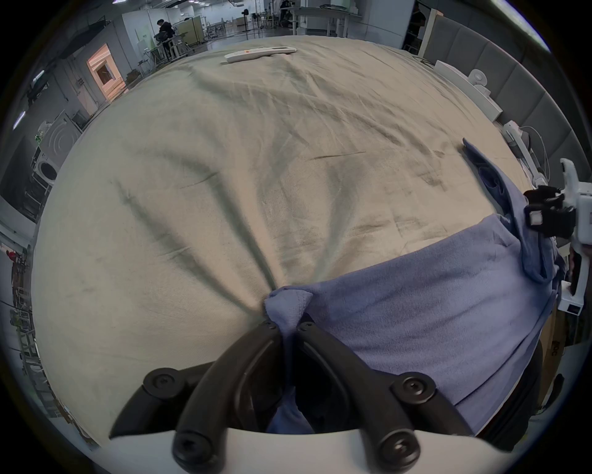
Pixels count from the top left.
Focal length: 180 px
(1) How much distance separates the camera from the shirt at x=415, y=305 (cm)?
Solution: 10.2 centimetres
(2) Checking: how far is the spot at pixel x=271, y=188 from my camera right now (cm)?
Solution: 10.9 centimetres
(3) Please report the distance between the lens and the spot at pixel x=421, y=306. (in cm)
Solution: 10.1 centimetres
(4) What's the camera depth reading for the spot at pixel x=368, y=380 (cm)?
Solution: 4.6 centimetres
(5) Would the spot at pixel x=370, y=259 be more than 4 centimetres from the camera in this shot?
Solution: Yes
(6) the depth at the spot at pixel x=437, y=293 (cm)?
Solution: 10.2 centimetres
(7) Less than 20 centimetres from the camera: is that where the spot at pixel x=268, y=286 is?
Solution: Yes
